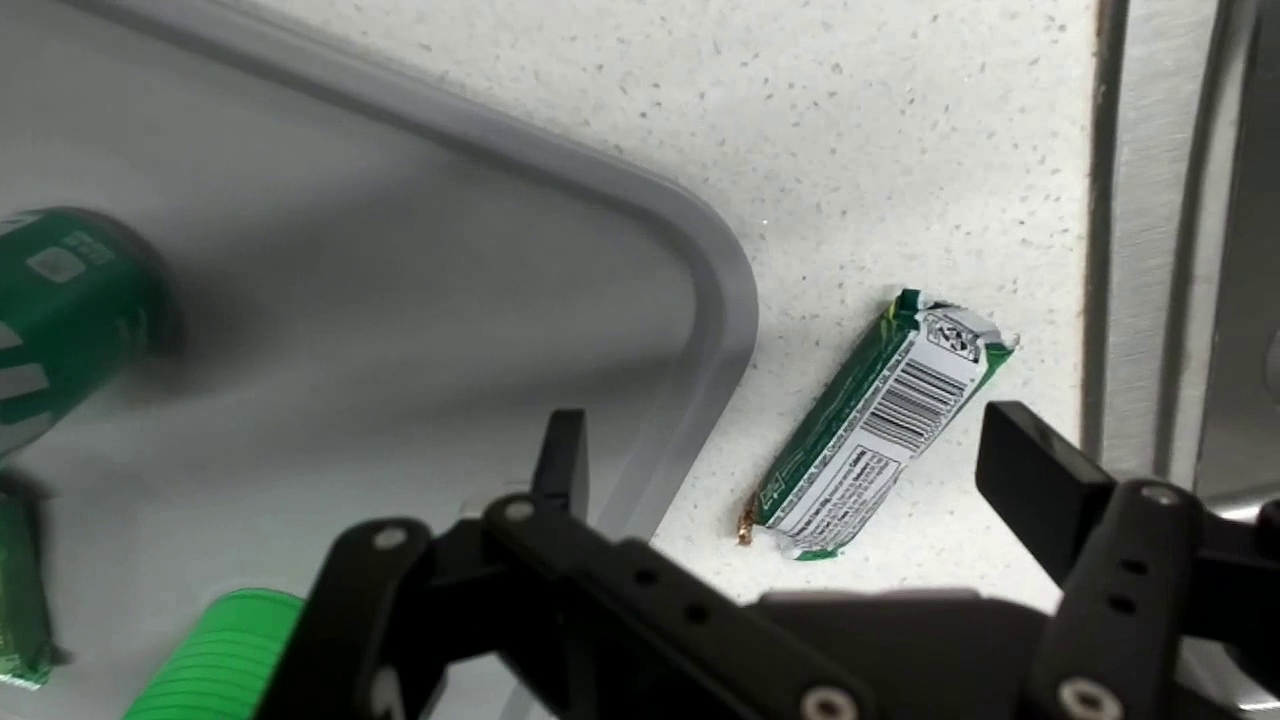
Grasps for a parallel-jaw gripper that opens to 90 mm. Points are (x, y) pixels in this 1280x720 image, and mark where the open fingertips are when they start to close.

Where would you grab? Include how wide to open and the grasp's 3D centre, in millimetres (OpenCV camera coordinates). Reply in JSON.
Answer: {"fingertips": [[757, 400], [947, 448]], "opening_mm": 82, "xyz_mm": [81, 29, 284]}

